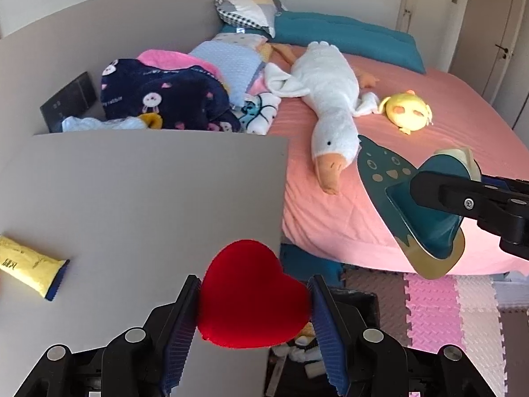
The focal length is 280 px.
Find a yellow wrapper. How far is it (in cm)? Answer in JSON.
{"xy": [38, 270], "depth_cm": 20.3}
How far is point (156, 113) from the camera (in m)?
0.497
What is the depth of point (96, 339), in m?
0.190
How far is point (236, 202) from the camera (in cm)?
28.9
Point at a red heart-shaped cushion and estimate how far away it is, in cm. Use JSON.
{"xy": [251, 304], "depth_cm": 10.2}
